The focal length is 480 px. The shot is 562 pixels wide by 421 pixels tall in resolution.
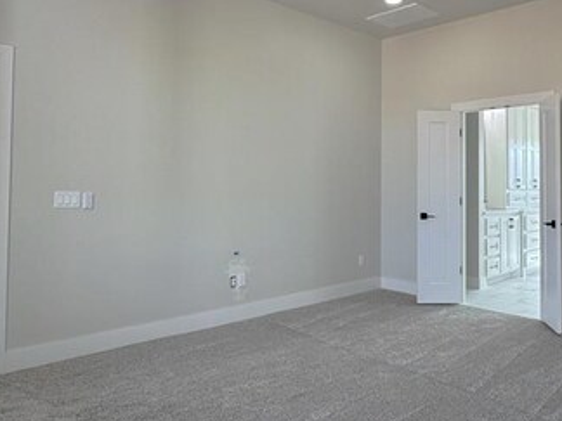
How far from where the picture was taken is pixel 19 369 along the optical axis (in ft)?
12.4

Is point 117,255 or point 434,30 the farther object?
point 434,30

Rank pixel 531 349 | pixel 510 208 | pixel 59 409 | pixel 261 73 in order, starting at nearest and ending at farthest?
pixel 59 409
pixel 531 349
pixel 261 73
pixel 510 208

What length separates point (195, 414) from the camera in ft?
9.75

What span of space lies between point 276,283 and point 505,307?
250 centimetres

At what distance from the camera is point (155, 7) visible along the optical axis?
418cm

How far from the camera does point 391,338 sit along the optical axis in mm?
4155

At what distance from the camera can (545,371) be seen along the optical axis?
330 centimetres

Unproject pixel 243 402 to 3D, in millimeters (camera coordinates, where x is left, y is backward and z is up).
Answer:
(189, -3093, -1142)

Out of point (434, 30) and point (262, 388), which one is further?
point (434, 30)

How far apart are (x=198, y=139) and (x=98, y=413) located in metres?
2.35

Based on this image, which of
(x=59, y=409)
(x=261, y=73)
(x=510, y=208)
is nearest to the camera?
(x=59, y=409)

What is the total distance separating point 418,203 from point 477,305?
4.28ft

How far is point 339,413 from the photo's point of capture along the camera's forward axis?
9.46 ft

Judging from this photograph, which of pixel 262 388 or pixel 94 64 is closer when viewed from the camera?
pixel 262 388

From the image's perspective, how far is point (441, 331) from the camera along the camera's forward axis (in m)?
4.29

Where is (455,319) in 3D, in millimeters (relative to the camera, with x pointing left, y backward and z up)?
(-1751, -4657, -1068)

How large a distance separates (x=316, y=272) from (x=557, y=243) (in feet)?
8.30

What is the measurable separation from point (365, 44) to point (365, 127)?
1061 millimetres

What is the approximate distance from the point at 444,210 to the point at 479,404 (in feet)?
9.03

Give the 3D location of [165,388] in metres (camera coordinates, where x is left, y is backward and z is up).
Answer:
(0.70, -3.35, -1.12)

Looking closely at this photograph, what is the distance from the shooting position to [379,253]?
610cm

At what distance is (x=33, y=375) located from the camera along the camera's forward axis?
3.69 metres
